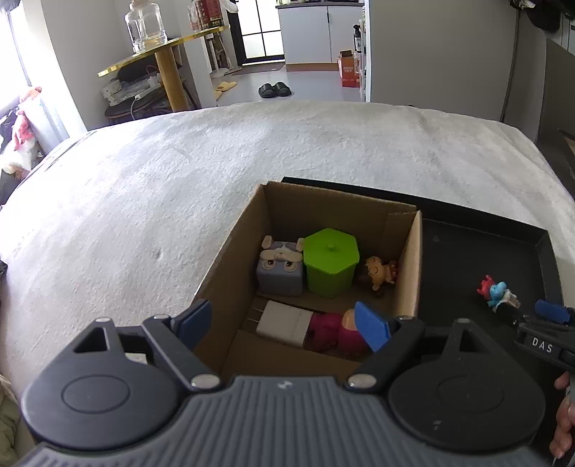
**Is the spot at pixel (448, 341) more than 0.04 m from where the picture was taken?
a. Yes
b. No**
a

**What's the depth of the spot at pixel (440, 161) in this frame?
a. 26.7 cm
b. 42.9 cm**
b

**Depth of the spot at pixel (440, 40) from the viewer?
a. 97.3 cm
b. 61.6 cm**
a

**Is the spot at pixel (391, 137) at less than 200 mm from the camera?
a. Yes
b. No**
b

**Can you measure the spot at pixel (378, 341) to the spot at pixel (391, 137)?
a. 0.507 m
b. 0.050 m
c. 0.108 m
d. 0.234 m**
a

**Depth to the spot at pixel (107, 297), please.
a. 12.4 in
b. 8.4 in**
a

